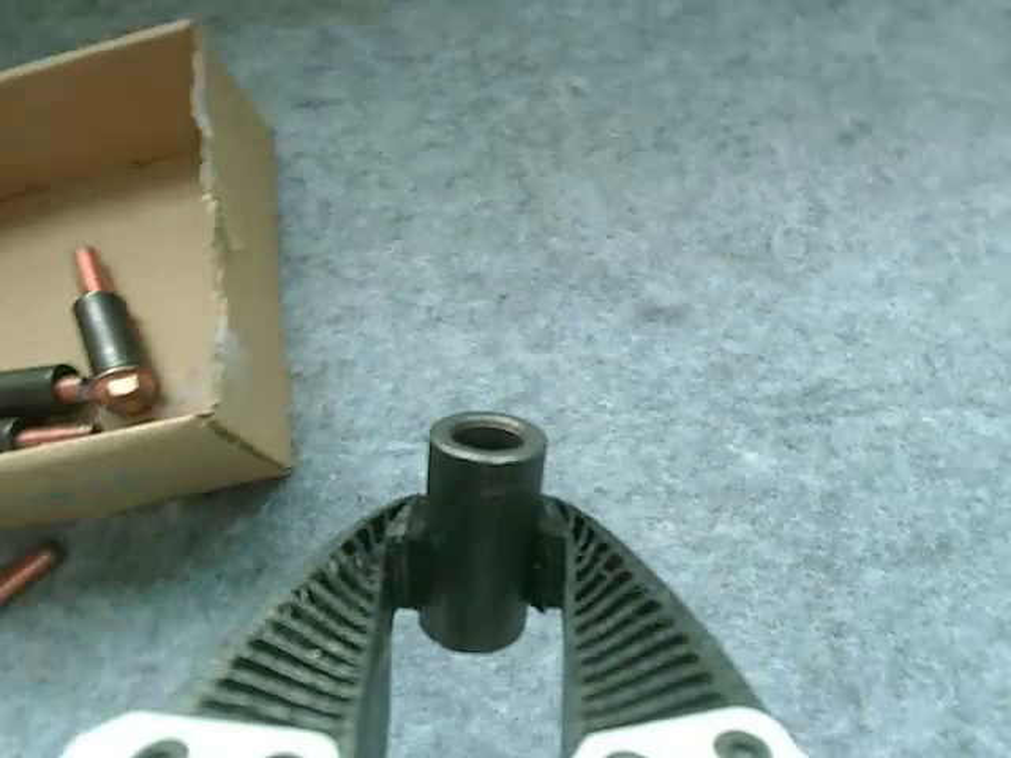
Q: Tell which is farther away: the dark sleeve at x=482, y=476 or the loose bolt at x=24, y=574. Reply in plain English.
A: Of the dark sleeve at x=482, y=476 and the loose bolt at x=24, y=574, the one sitting further away is the loose bolt.
